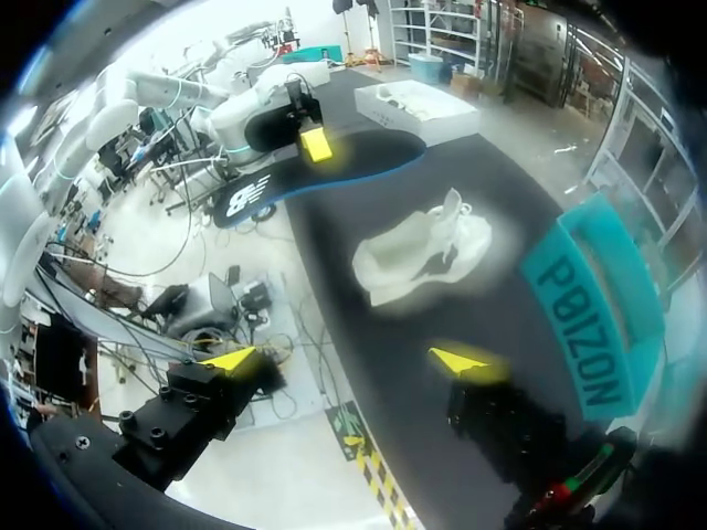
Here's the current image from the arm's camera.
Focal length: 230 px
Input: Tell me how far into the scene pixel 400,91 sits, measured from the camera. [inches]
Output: The camera is 27.7 inches from pixel 400,91.
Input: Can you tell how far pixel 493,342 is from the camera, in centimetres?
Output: It's 33.6 centimetres away.
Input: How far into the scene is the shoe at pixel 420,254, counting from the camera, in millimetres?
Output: Looks like 338 millimetres.
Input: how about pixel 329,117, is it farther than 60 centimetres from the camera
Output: Yep
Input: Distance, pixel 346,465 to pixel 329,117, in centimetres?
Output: 151.8 centimetres
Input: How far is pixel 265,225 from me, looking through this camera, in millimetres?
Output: The camera is 1559 millimetres from pixel 265,225.
